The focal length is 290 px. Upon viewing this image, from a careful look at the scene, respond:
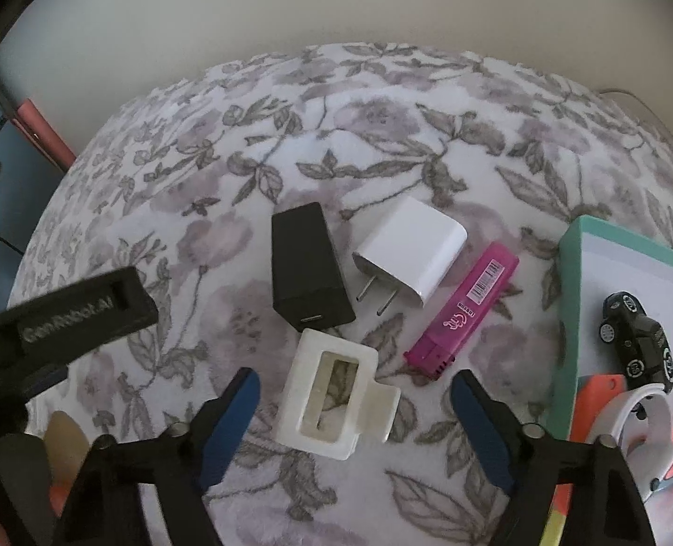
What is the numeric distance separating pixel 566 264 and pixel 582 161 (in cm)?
11.6

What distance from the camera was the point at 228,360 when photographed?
0.508 feet

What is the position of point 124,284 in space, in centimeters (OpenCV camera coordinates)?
(-7.5, 0.3, 8.2)

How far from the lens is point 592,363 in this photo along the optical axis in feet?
0.344

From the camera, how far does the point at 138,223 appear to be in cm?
22.0

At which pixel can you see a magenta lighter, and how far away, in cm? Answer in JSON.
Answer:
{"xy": [465, 311], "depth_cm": 12.9}

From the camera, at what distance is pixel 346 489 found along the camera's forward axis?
113 mm

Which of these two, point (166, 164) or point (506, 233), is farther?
point (166, 164)

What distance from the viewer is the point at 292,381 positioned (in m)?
0.113

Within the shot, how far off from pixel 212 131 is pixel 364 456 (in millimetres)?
322

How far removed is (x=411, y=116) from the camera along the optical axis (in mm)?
206

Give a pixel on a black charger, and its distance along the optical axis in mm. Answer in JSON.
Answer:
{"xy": [308, 273], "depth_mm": 120}

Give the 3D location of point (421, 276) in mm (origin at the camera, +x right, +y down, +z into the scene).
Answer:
(38, 2, 127)

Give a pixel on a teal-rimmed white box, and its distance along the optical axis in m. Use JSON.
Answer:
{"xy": [568, 317], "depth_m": 0.107}

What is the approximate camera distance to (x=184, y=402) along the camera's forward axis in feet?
0.490

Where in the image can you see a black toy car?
[638,342]

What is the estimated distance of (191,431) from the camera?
0.066 m

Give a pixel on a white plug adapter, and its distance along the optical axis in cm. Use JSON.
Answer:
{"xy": [411, 253], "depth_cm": 13.1}

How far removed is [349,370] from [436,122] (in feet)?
0.637

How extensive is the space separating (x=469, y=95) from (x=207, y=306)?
27.9cm

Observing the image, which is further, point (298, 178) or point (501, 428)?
point (298, 178)

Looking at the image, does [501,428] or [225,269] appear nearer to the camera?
[501,428]
